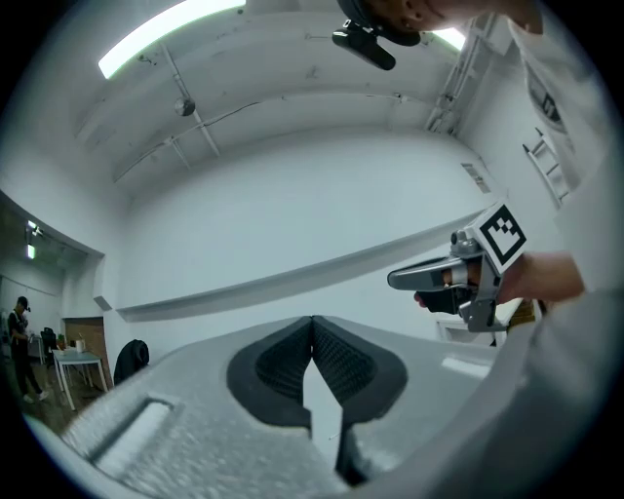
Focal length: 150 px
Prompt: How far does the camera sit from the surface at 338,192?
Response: It's 118.8 cm away.

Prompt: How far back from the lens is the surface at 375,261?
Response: Maybe 113.0 cm.

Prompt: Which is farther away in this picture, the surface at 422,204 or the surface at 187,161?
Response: The more distant is the surface at 187,161.

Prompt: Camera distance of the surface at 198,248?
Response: Approximately 104.3 cm.

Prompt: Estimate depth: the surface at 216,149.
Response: Looks like 137.6 cm.

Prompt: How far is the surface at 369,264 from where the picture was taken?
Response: Around 112.3 cm.

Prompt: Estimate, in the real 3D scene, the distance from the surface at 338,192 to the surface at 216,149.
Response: Around 153.3 cm.

